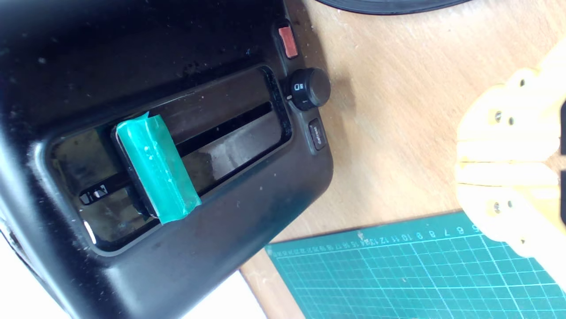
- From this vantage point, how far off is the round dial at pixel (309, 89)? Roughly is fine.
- I'd estimate 26 centimetres.
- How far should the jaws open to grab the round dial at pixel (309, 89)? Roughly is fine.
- Maybe 4 centimetres.
